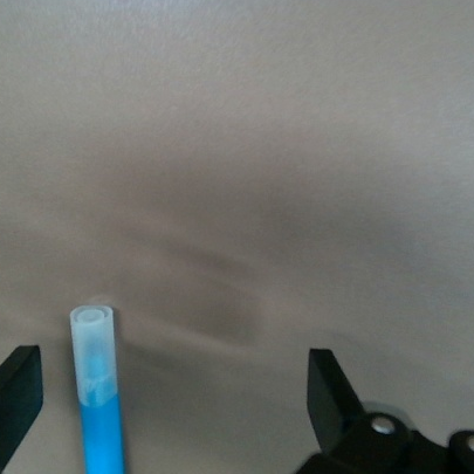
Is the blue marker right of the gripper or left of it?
left

